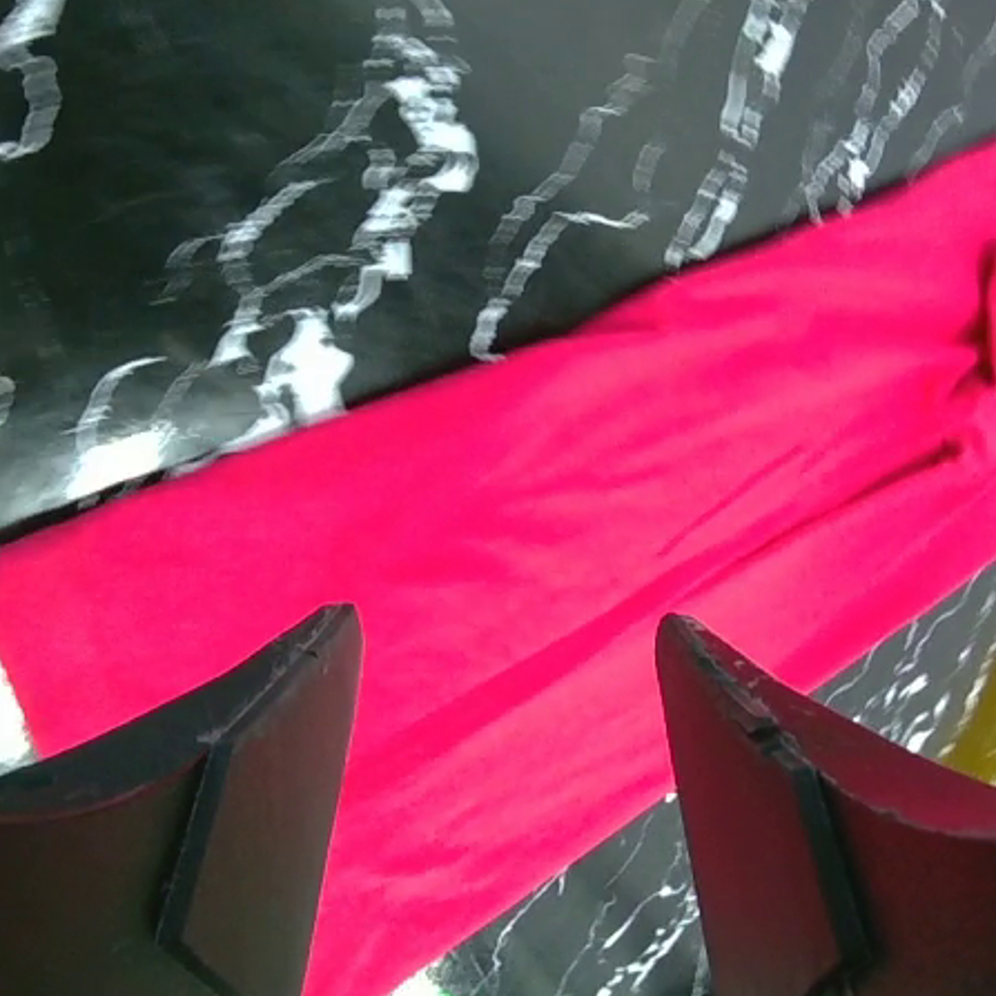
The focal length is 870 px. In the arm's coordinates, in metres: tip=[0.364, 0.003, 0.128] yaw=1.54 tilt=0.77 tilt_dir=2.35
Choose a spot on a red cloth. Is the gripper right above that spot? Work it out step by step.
Red cloth: at (778, 451)
Where the gripper would land: (285, 475)
Gap right in the picture: about 0.200 m
Gap up in the picture: about -0.021 m (measured in the arm's xy plane; from this camera angle, the point appears above the landing spot)
Picture right, in the arm's axes = (cos(yaw), sin(yaw)) = (cos(1.54), sin(1.54)) = (0.031, 1.000)
Picture up, in the arm's axes = (-sin(yaw), cos(yaw)) = (-1.000, 0.031)
Move = gap right * picture right + gap up * picture up = 0.200 * (0.031, 1.000) + (-0.021) * (-1.000, 0.031) = (0.027, 0.199) m
New position = tip + move = (0.364, 0.003) + (0.027, 0.199) = (0.391, 0.202) m
Distance to move = sqrt(0.027^2 + 0.199^2) = 0.201 m
Lined up (within 0.02 m)? 0.201 >= 0.02, so no
